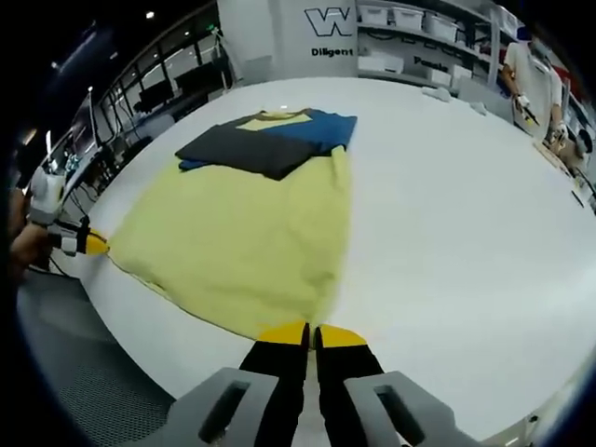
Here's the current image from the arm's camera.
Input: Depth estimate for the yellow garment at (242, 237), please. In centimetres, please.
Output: 17.8 cm
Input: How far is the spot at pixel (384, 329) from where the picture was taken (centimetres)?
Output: 11.7 cm
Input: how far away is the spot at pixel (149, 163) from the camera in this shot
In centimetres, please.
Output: 37.1 cm
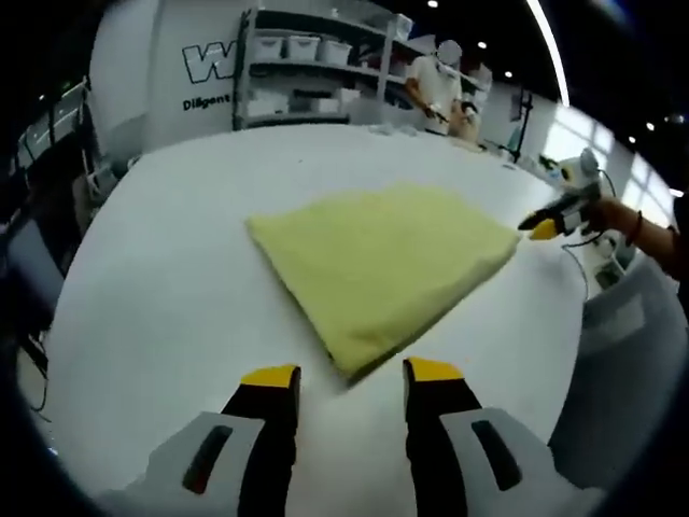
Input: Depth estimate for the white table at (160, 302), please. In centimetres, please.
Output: 15.5 cm
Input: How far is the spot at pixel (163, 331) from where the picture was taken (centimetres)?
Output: 13.5 cm
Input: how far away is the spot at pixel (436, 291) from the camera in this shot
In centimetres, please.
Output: 19.5 cm
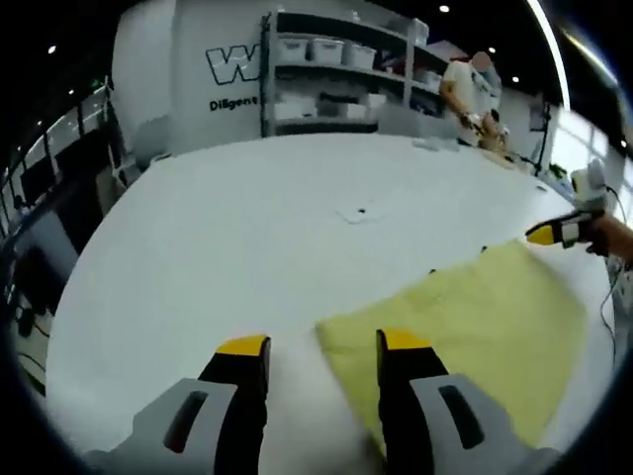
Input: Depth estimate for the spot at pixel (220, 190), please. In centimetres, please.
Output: 34.2 cm
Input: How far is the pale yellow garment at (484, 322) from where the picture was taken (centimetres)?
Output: 14.1 cm
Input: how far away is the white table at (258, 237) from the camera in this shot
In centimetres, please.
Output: 23.8 cm
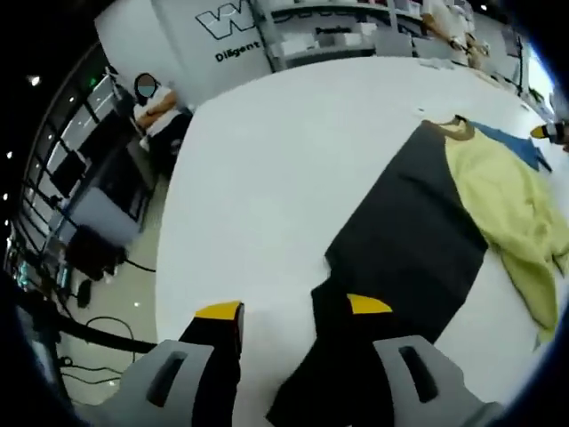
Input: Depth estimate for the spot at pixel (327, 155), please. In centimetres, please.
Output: 23.0 cm
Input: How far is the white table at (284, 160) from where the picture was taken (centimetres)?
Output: 24.3 cm
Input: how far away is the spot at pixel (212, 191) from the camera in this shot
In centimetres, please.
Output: 24.5 cm
